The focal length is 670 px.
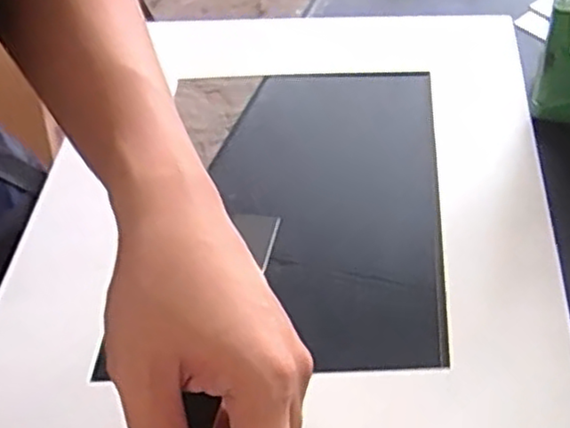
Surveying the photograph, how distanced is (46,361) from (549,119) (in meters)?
0.382

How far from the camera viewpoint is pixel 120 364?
0.270 meters

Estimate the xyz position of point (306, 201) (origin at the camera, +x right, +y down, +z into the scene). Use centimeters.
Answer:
(1.8, -0.9, 52.1)

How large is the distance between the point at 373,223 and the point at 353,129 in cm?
9.9

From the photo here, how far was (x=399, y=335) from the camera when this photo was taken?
1.315ft

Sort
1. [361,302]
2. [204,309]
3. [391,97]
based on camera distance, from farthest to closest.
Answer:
1. [391,97]
2. [361,302]
3. [204,309]

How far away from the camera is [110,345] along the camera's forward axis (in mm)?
273

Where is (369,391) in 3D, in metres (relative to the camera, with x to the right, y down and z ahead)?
(0.049, 0.103, 0.384)

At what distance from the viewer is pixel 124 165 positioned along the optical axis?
0.972ft

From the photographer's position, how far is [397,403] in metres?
0.375

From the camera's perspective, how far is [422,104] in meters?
0.538

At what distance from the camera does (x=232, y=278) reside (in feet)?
0.909

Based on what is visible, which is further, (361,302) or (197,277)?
(361,302)

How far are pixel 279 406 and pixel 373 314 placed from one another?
172mm

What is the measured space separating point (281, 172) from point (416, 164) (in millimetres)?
110

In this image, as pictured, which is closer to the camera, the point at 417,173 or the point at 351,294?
the point at 351,294

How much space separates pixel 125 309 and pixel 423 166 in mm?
282

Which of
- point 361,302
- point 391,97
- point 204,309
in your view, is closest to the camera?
point 204,309

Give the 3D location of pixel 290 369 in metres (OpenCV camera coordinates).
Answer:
(0.002, 0.060, 0.260)

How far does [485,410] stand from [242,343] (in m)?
0.175

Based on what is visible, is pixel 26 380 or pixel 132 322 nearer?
pixel 132 322

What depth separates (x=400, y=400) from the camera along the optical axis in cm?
37.6

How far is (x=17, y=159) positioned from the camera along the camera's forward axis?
56.7cm
